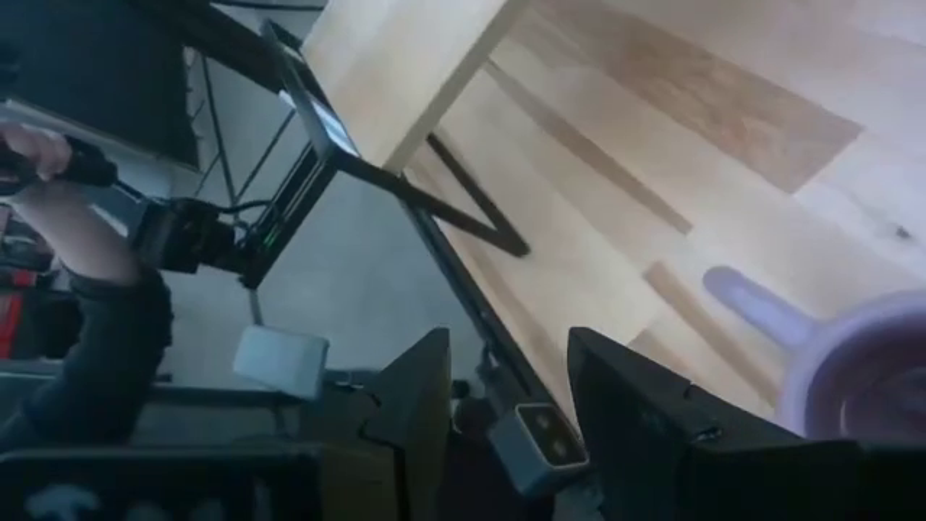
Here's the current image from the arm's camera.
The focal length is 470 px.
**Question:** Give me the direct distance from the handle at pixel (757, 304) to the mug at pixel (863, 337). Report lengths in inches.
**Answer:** About 1.2 in, straight-line.

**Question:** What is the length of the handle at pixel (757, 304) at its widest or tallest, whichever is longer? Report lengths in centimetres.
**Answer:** I'd say 4.6 cm.

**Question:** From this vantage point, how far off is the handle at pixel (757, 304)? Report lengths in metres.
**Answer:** The depth is 0.169 m.

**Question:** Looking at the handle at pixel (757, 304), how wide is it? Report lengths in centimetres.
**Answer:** Something like 1.3 cm.

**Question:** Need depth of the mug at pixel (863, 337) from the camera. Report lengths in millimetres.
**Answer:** Its depth is about 144 mm.

